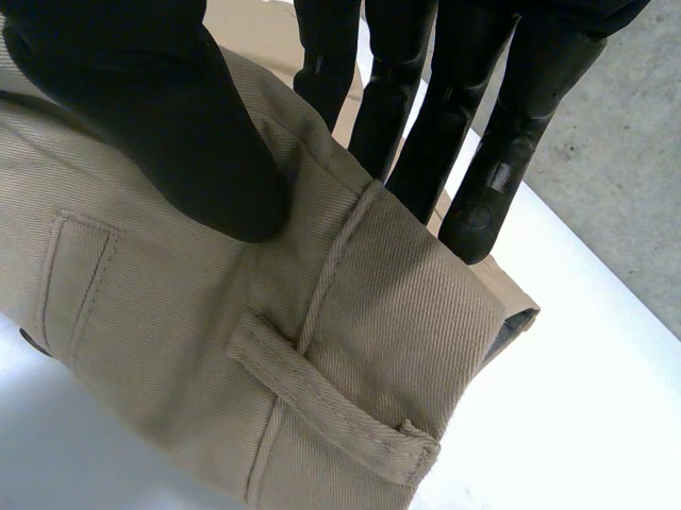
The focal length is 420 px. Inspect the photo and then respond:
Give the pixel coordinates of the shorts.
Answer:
(352, 352)

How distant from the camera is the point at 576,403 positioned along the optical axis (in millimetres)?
421

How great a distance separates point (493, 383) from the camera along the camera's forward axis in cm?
38.6

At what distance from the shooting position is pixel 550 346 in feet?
1.466

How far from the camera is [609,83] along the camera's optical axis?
1.795ft

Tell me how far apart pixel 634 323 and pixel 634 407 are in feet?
0.442

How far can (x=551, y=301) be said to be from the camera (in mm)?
487

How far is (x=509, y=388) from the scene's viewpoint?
0.391m

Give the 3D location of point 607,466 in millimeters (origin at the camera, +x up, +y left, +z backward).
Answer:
(-206, -258, -397)

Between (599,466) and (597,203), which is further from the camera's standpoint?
(597,203)

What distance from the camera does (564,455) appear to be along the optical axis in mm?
380

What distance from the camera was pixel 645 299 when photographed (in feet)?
1.940

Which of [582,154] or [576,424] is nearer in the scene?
[576,424]

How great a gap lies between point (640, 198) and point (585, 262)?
4.45 inches

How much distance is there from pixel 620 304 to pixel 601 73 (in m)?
0.308

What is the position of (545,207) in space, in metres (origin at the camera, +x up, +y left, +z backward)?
(0.063, -0.302, -0.604)

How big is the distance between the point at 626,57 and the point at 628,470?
485mm
